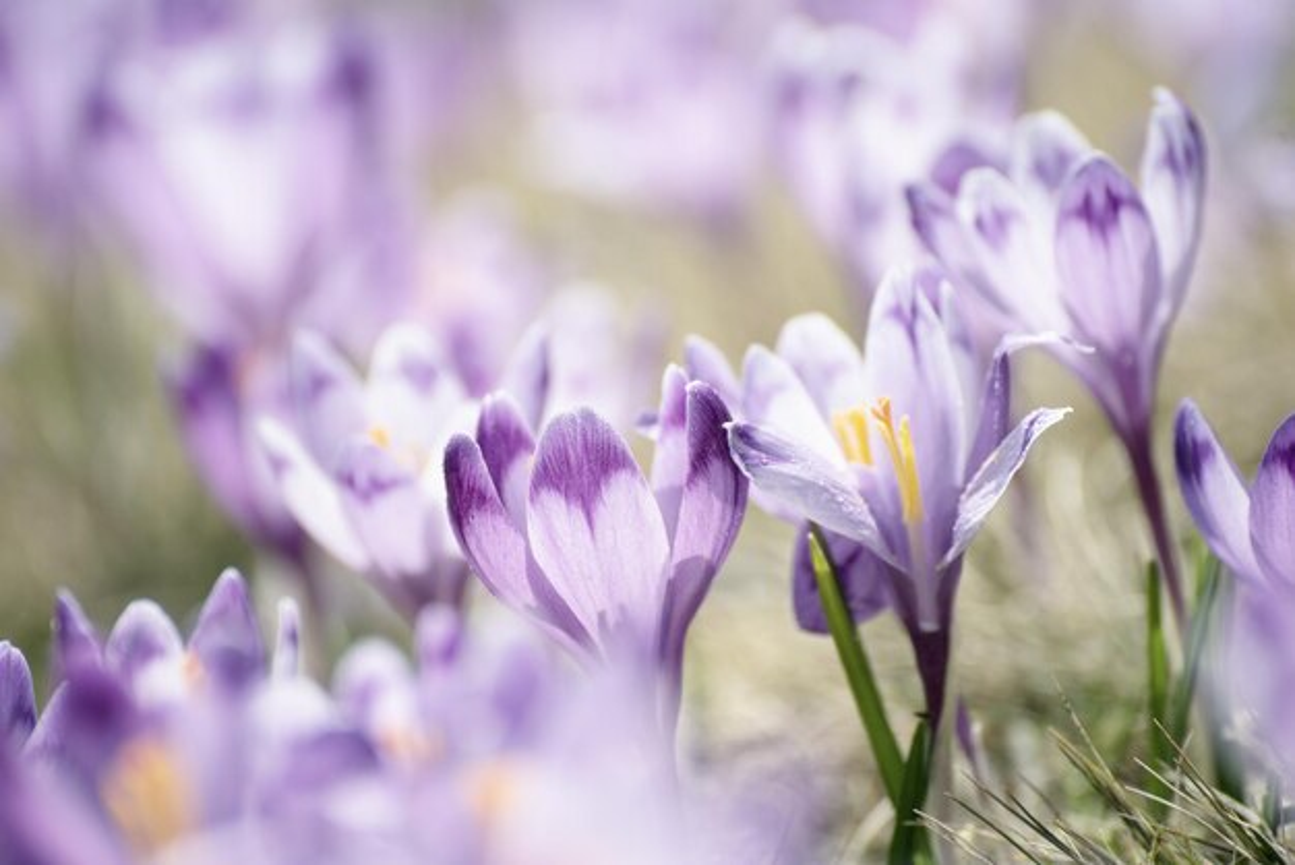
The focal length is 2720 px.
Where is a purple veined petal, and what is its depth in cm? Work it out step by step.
Position in the image: (702, 514)
Edge pixels: (677, 667), (718, 394)
Size in the image = √((718 - 677)² + (667 - 394)²) = 276 px
Physical size ≈ 3.7 cm
Depth = focal length × physical size / size in the image = 2720 × 3.7 / 276 = 36.5 cm
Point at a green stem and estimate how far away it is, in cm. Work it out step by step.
Position in the image: (857, 667)
Edge pixels: (809, 526), (900, 799)
Size in the image = √((900 - 809)² + (799 - 526)²) = 288 px
Physical size ≈ 4.0 cm
Depth = focal length × physical size / size in the image = 2720 × 4.0 / 288 = 37.8 cm
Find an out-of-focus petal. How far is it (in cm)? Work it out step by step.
Position in the image: (598, 528)
Edge pixels: (563, 414), (629, 638)
Size in the image = √((629 - 563)² + (638 - 414)²) = 234 px
Physical size ≈ 3.1 cm
Depth = focal length × physical size / size in the image = 2720 × 3.1 / 234 = 36.0 cm
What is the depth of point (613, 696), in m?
0.32
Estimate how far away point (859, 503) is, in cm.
36.5
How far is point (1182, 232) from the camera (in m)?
0.40
